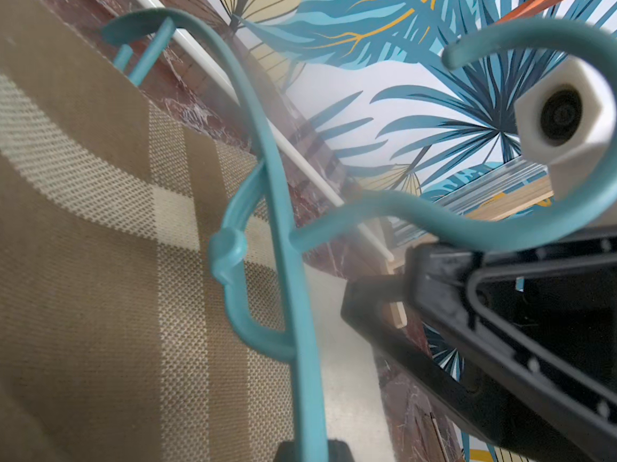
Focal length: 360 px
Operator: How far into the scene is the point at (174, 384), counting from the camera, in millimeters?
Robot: Approx. 139 millimeters.
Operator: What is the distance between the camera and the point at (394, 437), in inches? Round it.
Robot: Approx. 15 inches.
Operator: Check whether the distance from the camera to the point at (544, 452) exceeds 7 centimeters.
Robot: Yes.
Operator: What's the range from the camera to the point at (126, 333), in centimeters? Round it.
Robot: Approx. 13 centimeters.
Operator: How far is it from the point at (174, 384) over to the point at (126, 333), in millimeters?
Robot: Approx. 26 millimeters.
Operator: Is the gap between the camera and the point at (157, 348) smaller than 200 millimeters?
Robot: Yes.
